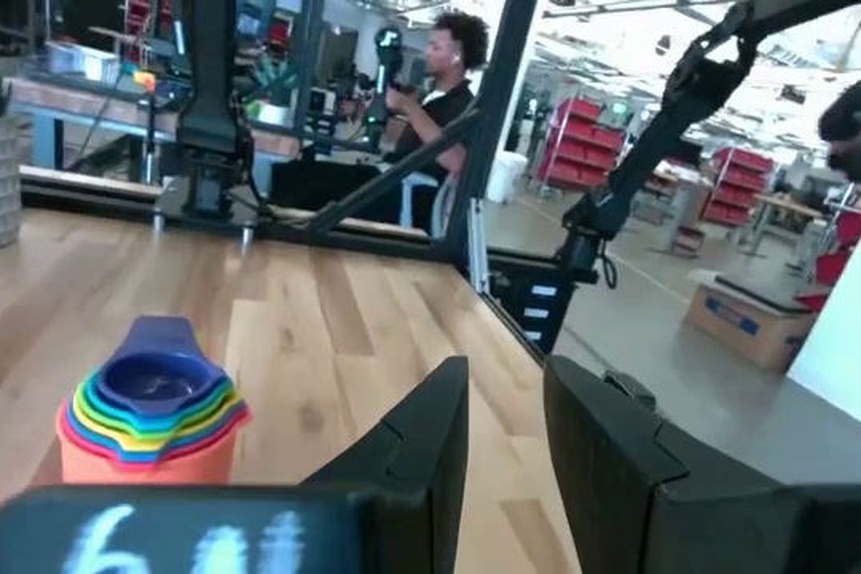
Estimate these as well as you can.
Query: Find the left/right offset of the orange cup relative to the tips of the gripper.
A. right: 0.144 m B. left: 0.144 m
Result: B
Query: How far does the hand need to go straight ahead to be even with the orange cup?
A. 0.244 m B. 0.119 m C. 0.501 m
Result: B
